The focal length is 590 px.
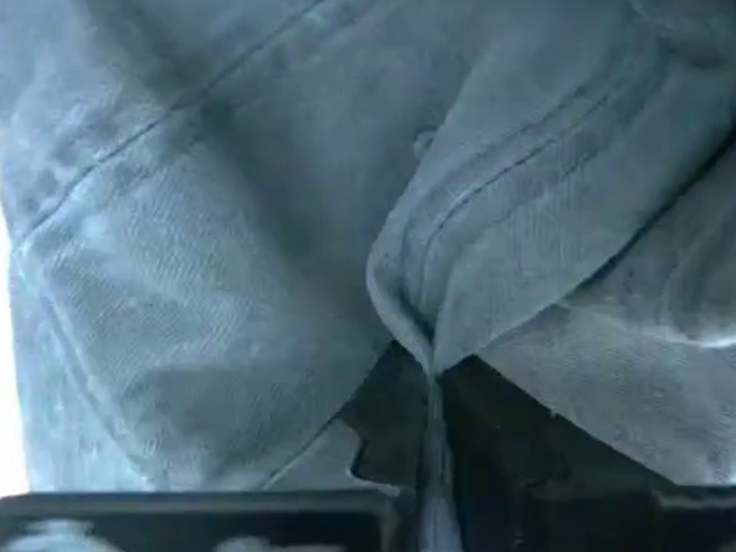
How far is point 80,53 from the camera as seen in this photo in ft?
0.364

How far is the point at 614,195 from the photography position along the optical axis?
0.101m

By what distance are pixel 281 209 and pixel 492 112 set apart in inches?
1.71

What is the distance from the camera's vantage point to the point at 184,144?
11.2 centimetres

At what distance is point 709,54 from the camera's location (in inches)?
3.91

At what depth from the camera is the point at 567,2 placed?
0.340 ft

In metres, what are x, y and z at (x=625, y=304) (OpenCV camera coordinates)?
(0.046, 0.005, 0.103)

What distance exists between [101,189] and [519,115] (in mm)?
79

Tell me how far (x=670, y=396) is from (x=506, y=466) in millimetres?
56

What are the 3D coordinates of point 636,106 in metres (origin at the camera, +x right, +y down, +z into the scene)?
(0.048, -0.030, 0.103)

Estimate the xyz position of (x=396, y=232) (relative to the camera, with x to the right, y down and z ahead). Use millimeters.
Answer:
(5, -8, 104)

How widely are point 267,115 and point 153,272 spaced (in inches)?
1.46

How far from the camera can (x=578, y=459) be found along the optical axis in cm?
6.4

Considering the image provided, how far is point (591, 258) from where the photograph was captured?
0.330 feet

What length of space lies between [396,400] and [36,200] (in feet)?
0.271

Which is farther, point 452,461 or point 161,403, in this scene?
point 161,403

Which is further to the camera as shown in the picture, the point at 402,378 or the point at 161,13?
the point at 161,13

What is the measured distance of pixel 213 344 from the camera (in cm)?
11.4

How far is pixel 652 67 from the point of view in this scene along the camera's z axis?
102 mm

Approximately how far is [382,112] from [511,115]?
0.080 ft

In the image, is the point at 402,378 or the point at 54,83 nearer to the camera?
the point at 402,378
